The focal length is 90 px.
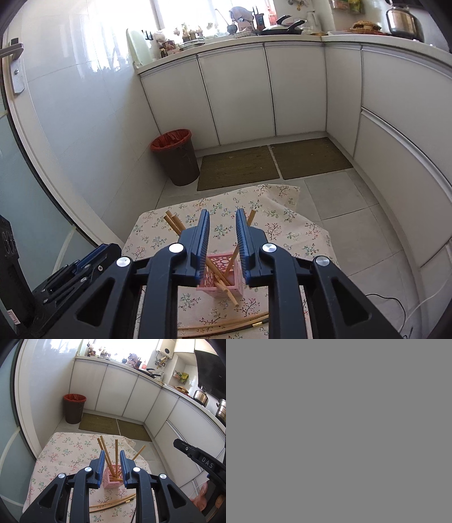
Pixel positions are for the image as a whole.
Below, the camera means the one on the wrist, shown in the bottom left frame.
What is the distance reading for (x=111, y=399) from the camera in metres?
1.094

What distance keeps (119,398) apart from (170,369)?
1226 millimetres

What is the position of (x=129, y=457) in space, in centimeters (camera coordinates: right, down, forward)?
(9.4, 15.2, 49.3)

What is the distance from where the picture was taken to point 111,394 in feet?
3.435

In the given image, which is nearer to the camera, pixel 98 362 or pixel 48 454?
pixel 48 454

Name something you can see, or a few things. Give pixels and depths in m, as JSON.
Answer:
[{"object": "floral-cloth table", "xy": [68, 452], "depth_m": 0.386}, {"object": "red-lined trash bin", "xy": [74, 408], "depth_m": 0.820}, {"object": "pink lattice holder", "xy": [112, 481], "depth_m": 0.268}]

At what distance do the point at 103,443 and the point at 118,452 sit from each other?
230mm

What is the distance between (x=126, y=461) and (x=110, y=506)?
30.3cm

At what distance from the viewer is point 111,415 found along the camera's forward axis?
1277mm

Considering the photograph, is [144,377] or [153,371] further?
[153,371]

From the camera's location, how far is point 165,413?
934mm

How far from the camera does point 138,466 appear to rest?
0.453m

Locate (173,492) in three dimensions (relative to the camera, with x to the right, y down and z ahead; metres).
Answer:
(0.049, 0.050, 0.045)

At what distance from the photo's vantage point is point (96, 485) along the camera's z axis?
0.205ft

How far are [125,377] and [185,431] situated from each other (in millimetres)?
906

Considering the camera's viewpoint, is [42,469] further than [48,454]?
No

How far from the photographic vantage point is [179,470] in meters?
0.601

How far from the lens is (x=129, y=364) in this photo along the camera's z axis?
1181 millimetres
